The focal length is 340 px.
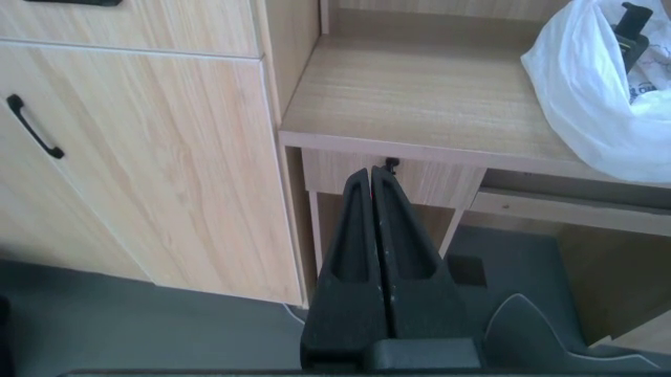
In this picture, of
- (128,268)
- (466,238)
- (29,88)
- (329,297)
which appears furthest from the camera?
(466,238)

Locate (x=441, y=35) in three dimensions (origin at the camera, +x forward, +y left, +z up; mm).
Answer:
(712, -220, 341)

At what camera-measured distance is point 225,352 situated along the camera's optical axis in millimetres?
933

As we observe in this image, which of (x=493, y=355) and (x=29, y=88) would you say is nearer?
(x=29, y=88)

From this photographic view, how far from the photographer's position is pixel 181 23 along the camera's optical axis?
40.7cm

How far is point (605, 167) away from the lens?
457mm

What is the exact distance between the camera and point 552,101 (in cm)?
50.4

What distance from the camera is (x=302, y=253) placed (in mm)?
795

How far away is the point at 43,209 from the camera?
0.749 metres

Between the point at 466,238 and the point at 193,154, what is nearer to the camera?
the point at 193,154

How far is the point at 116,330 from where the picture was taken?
3.122ft

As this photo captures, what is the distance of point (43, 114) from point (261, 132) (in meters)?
0.358

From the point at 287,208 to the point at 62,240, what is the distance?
631mm

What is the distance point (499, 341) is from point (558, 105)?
763 millimetres

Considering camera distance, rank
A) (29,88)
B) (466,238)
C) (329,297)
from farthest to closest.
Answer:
(466,238) > (29,88) > (329,297)

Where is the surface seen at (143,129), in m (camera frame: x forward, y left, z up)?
(0.539, 0.310, 0.108)

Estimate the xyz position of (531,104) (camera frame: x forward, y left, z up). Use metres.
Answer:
(0.569, -0.325, 0.156)

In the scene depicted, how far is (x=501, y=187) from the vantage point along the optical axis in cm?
58.7

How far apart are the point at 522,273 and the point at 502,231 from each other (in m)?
0.166

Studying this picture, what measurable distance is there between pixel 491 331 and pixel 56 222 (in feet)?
3.879

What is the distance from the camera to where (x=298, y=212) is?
688 mm

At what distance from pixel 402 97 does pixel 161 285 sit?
84.0 cm
